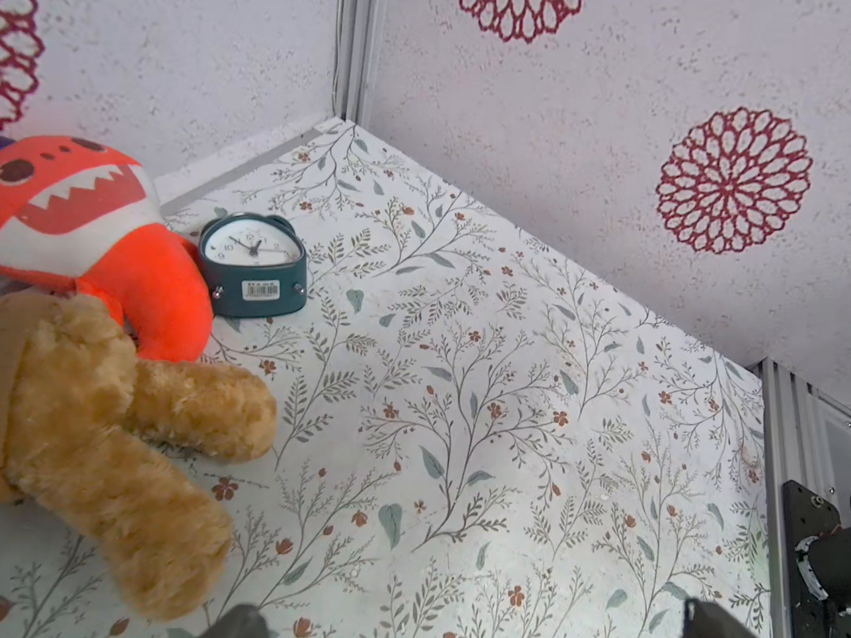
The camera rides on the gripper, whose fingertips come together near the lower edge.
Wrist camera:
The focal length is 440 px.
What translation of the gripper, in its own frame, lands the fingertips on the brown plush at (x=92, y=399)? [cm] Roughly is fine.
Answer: 21 cm to the left, then 3 cm down, then 15 cm forward
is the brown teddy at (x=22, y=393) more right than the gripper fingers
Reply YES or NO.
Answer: NO
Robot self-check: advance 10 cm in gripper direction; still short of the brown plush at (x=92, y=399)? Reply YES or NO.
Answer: YES
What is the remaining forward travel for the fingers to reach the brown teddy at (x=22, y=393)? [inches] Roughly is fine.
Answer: 5 in
